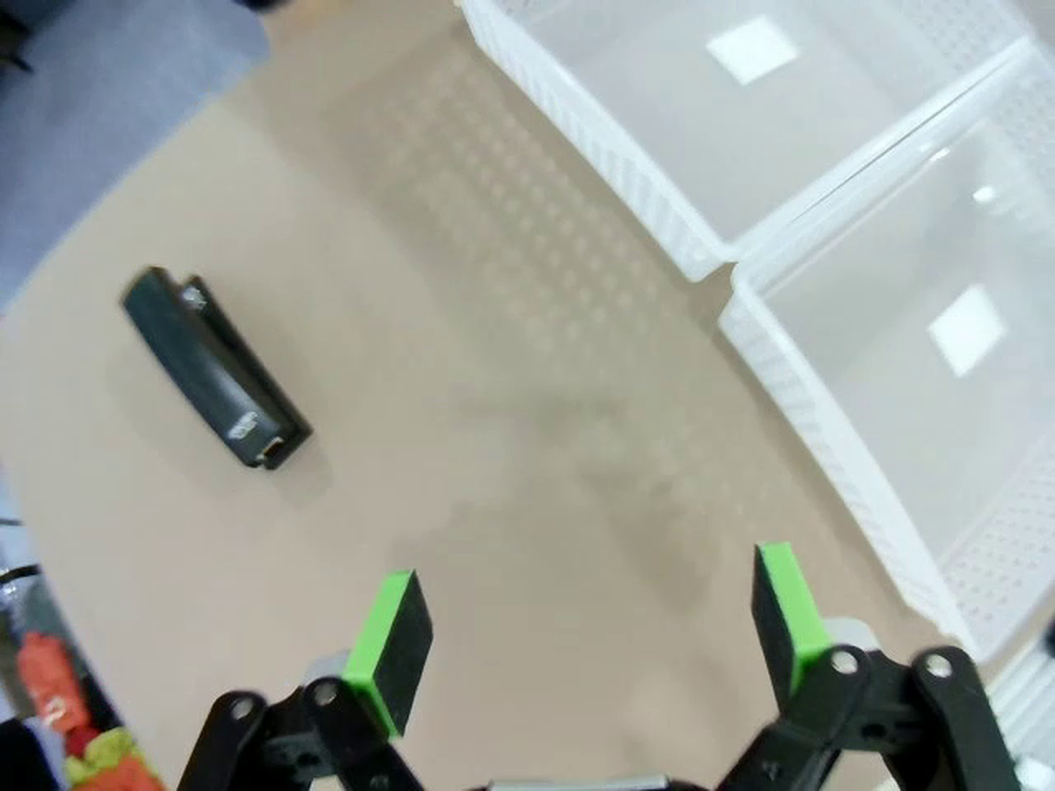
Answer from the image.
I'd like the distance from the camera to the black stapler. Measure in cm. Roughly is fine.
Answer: 25 cm
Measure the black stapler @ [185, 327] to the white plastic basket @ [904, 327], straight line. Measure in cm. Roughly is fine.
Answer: 37 cm
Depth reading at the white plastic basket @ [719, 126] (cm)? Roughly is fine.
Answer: 29 cm
